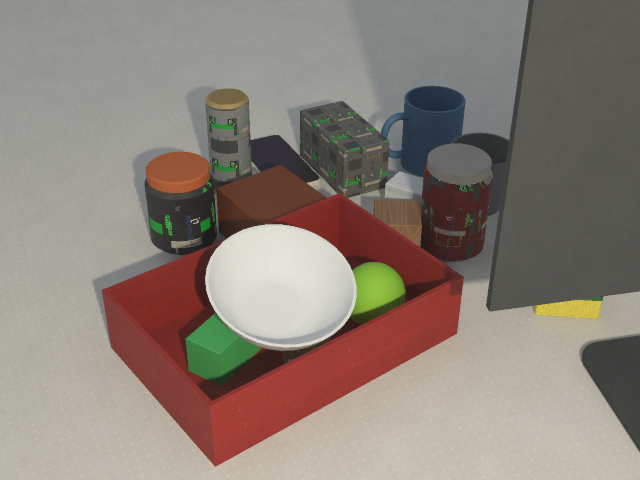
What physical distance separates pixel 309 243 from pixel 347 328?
10.3 cm

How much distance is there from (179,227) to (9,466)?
0.340m

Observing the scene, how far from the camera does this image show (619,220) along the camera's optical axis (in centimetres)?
75.0

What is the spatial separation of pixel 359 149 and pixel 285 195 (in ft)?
0.445

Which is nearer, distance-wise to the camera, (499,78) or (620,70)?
(620,70)

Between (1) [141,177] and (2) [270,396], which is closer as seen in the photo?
(2) [270,396]

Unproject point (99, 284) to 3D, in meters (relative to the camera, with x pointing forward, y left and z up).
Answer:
(1.043, 0.248, -0.050)

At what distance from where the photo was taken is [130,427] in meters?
0.865

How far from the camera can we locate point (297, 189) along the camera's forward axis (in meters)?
1.090

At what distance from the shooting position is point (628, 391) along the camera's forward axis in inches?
35.22

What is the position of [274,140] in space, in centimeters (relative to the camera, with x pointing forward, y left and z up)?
(130.2, 6.4, 14.0)

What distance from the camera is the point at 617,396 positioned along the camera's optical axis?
2.916ft

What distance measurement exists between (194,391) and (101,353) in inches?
7.36

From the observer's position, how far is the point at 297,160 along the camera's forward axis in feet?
4.123

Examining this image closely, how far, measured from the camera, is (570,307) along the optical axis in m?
0.991

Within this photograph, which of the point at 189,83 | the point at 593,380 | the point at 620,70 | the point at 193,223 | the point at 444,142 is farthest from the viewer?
the point at 189,83

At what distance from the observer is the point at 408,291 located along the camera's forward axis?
39.95 inches
